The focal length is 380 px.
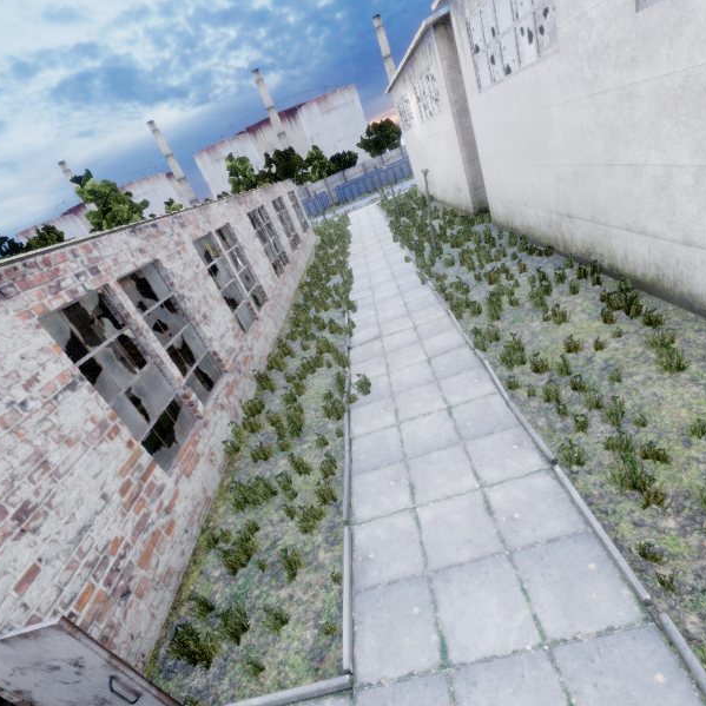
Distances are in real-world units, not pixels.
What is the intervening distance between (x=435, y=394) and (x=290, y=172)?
56276 mm

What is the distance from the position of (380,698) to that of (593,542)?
282cm

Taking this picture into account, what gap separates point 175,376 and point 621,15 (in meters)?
10.2

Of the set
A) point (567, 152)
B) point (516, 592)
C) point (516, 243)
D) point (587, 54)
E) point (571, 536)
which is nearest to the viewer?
point (516, 592)

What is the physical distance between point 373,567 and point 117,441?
13.8ft

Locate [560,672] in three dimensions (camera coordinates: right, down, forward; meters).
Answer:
(1.91, 2.93, 3.38)

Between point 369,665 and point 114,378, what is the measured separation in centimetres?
995

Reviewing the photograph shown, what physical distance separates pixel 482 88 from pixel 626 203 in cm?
797

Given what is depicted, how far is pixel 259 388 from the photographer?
1067 cm

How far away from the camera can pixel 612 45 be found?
21.8 feet

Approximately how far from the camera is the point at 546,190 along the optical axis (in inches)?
422

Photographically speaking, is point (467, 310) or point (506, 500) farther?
point (467, 310)

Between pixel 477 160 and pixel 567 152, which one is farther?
pixel 477 160

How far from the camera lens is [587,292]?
8826mm

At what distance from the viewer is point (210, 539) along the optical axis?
20.7 feet

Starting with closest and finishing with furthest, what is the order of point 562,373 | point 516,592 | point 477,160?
point 516,592
point 562,373
point 477,160

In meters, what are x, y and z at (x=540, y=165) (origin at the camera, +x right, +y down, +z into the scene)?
(5.30, -5.28, 10.57)

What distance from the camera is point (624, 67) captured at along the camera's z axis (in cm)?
654

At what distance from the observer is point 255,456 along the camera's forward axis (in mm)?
7943

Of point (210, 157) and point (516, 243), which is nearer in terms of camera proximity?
point (516, 243)

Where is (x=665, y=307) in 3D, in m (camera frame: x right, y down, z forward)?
(6.17, -0.91, 7.30)

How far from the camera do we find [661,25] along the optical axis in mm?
5590

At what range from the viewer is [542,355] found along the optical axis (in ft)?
24.4
